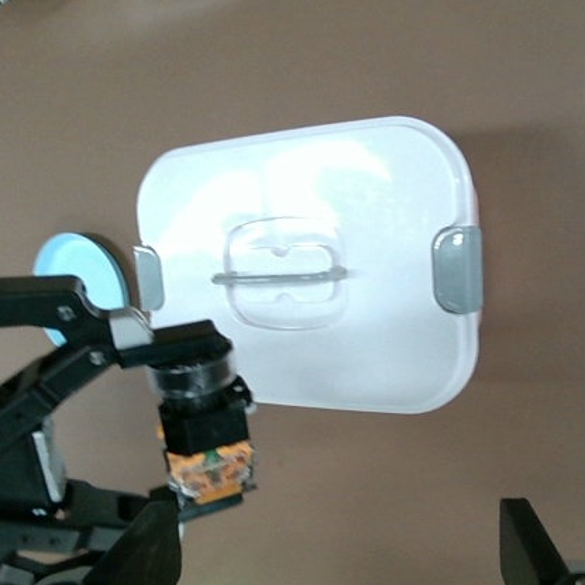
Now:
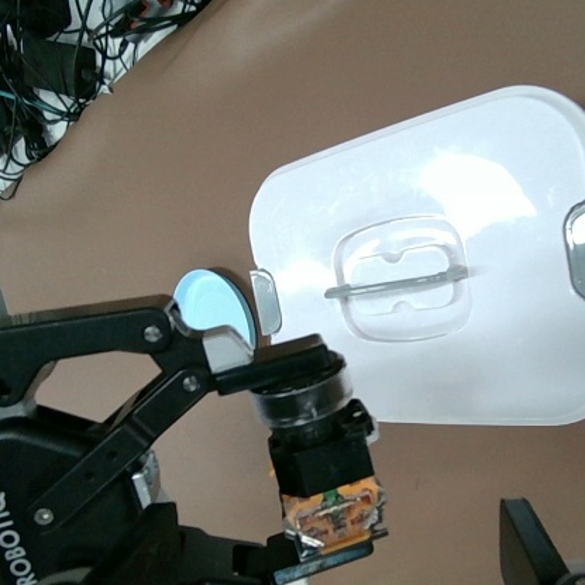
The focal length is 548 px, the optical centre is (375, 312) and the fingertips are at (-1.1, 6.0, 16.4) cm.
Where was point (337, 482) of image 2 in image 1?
[217, 444]
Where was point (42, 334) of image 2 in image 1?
out of view
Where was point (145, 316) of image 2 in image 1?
[60, 297]
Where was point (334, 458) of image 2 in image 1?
[217, 425]
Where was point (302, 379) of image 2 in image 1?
[195, 359]
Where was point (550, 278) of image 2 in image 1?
[417, 288]
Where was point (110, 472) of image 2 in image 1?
[15, 432]
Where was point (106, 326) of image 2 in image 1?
[22, 304]
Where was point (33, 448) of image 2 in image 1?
out of view
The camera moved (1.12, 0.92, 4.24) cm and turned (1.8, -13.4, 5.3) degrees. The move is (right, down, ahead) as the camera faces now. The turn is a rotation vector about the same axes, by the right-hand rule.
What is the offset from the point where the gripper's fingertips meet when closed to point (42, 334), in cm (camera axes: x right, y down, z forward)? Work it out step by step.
In image 1: out of view, so can't triangulate
Estimated depth ≈ 18.7 cm
Right of the camera = (x - centre x) * depth / focal length = (42 - 375) * 18.7 / 548 = -11.4 cm
Down from the camera = (y - centre y) * depth / focal length = (334 - 312) * 18.7 / 548 = 0.8 cm
From the fingertips = (right, down, depth) - fingertips = (-11.4, 0.8, 18.7) - (-1.1, 6.0, 16.4) = (-10.3, -5.2, 2.3) cm
Between the fingers? no
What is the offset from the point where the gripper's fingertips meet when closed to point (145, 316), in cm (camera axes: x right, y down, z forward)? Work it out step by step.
In image 1: (60, 297)
Lens distortion: small
With the camera's turn undone = (60, 297) rotated by (-1.8, 13.4, -5.3) degrees = (213, 336)
Shift in x = 213 - 145 = 68 px
Pixels from centre = 213 - 375 = -162 px
Depth = (focal length * move right - pixels from centre * move ahead) / shift = (548 * 1.12 - (-162) * 4.24) / 68 = (613.76 - (-686.88)) / 68 = 1300.64 / 68 = 19.1 cm
Right of the camera = (x - centre x) * depth / focal length = (145 - 375) * 19.1 / 548 = -8.0 cm
Down from the camera = (y - centre y) * depth / focal length = (316 - 312) * 19.1 / 548 = 0.1 cm
From the fingertips = (right, down, depth) - fingertips = (-8.0, 0.1, 19.1) - (-1.1, 6.0, 16.4) = (-6.9, -5.9, 2.7) cm
Between the fingers? no
